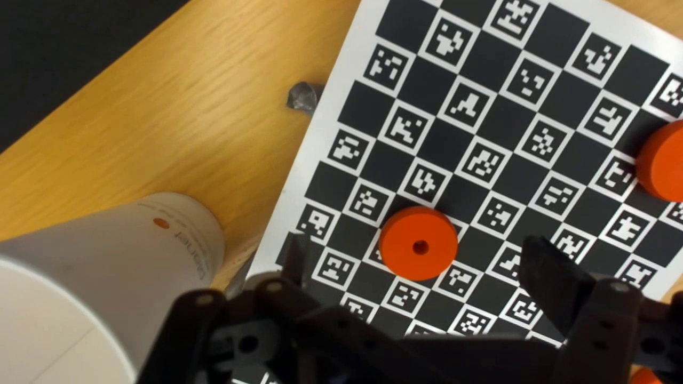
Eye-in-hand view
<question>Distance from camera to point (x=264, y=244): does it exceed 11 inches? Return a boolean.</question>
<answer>False</answer>
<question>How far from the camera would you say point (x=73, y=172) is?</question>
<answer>Roughly 8.7 inches.</answer>
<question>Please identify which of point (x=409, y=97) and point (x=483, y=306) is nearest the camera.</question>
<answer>Point (x=409, y=97).</answer>
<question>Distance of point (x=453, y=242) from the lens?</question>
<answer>Roughly 7.2 inches.</answer>
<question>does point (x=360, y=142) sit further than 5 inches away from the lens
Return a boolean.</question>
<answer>True</answer>
